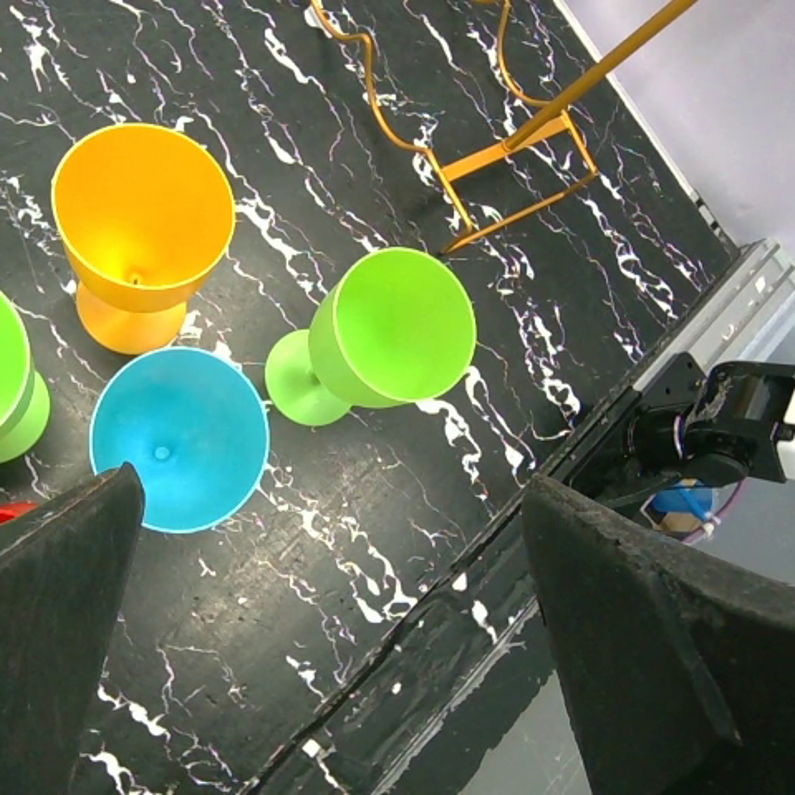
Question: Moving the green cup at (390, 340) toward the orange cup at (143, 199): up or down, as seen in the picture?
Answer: up

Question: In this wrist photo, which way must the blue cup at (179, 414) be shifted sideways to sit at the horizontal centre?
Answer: right

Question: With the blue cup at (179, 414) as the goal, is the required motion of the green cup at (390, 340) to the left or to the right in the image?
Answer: left

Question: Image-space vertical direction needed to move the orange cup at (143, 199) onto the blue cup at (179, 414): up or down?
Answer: down

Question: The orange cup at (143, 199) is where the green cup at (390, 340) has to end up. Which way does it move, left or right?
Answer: left

